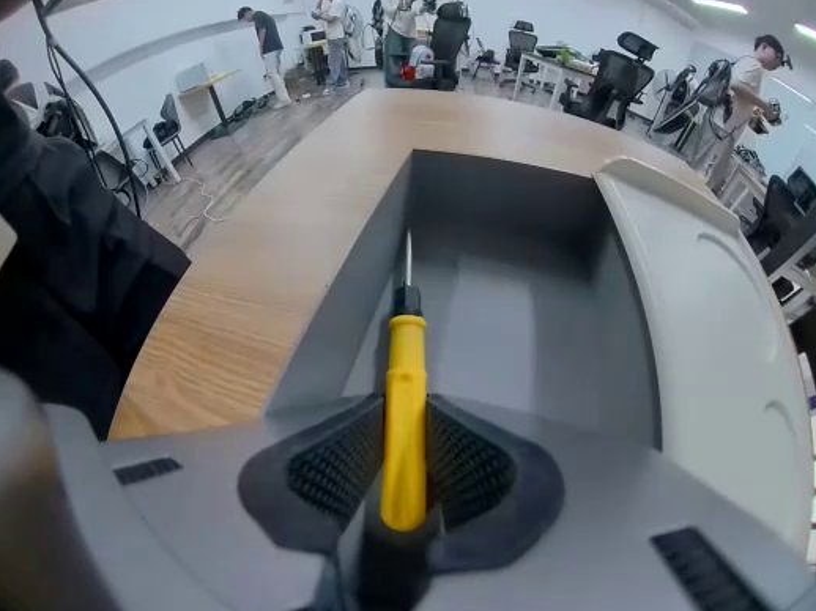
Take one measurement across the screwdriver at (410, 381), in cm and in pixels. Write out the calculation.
Real size ≈ 1.9 cm
Opposite edges: (386, 381), (426, 381)
Size in the image = 426 - 386 = 40 px
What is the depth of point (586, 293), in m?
0.140
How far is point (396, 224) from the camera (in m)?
0.148
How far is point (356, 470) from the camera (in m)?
0.079
